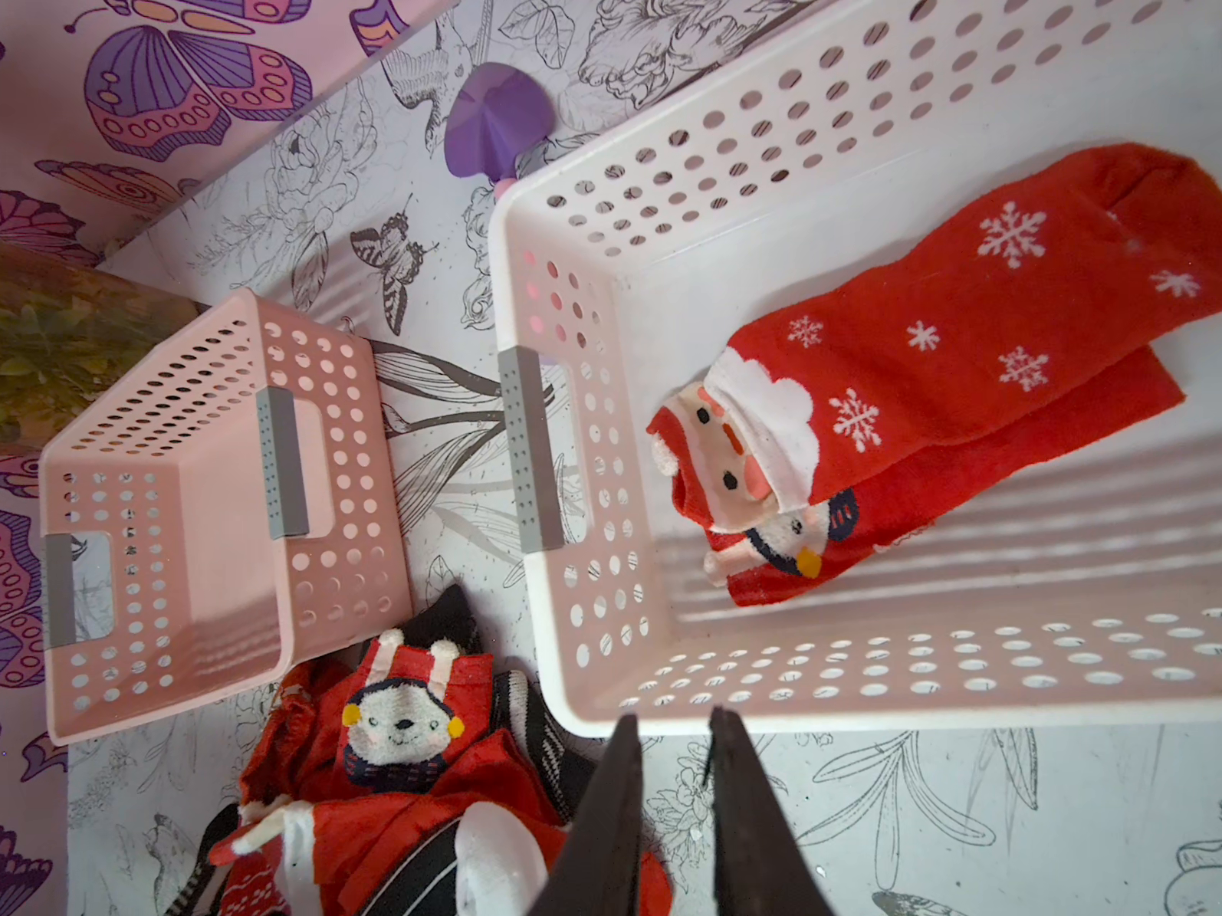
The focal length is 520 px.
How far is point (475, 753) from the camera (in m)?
0.273
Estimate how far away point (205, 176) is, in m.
0.526
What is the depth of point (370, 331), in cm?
37.8
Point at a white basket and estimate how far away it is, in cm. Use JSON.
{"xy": [1191, 572], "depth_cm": 18.4}
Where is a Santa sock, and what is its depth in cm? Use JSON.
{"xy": [1110, 247], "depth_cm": 17.3}
